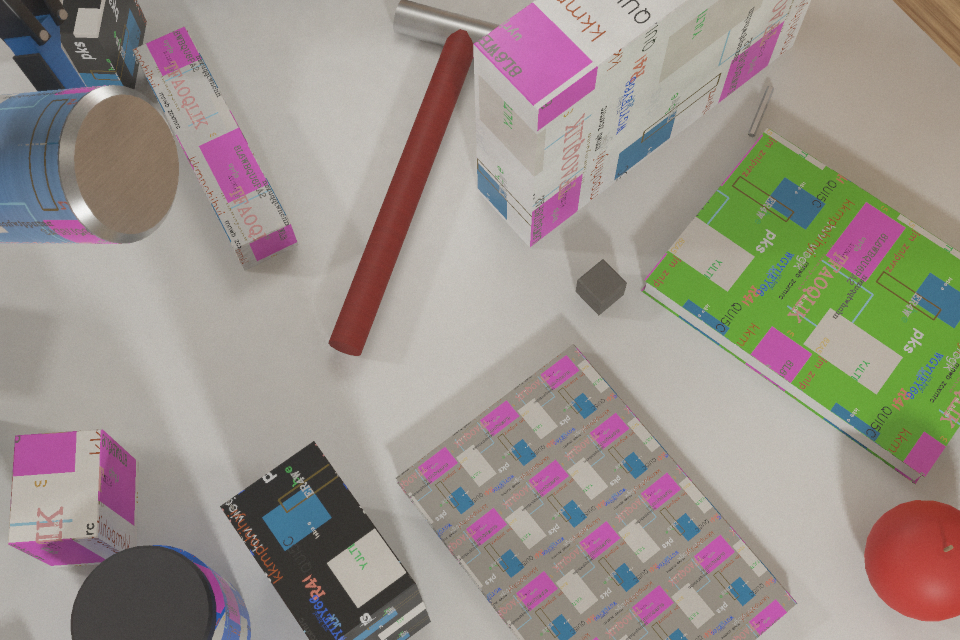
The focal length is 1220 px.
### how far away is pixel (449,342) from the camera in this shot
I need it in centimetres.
87 centimetres

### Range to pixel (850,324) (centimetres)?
85 centimetres

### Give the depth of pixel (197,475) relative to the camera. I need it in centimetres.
84 centimetres

